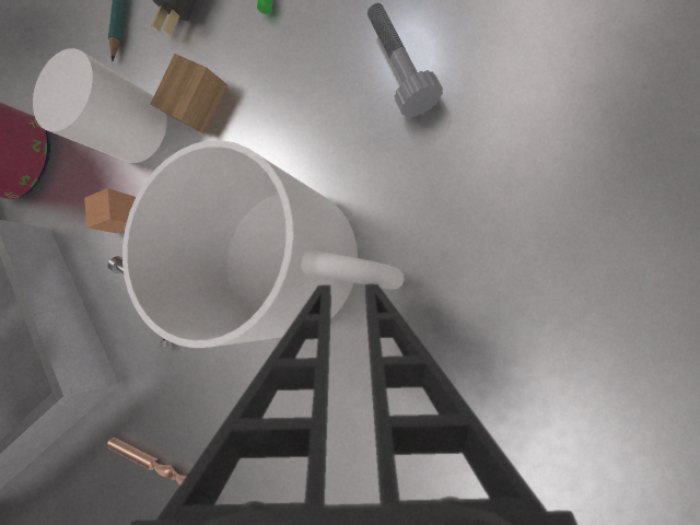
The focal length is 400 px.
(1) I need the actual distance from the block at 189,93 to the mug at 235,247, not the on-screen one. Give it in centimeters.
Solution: about 10.4 cm
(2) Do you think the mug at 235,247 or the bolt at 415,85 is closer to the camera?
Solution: the bolt
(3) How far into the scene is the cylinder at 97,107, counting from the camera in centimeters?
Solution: about 24.0 cm
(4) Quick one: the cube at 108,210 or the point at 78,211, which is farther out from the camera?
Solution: the point at 78,211
